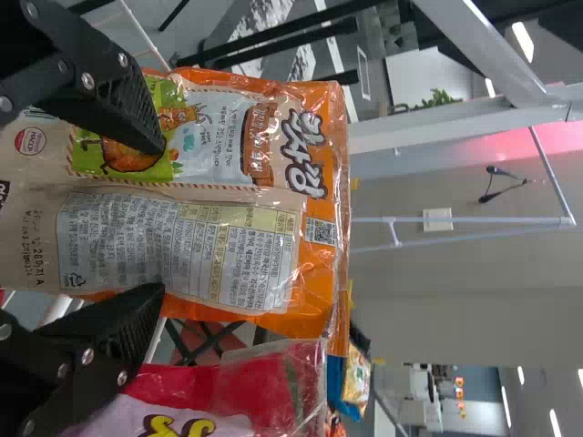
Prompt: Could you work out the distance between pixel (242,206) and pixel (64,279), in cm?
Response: 9.7 cm

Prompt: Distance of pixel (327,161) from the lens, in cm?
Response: 19.4 cm

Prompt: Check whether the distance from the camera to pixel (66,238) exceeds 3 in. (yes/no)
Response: yes

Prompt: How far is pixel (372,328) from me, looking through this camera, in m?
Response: 1.679 m

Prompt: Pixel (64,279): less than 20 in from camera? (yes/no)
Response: yes

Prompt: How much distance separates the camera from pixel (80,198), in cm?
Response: 18.2 cm

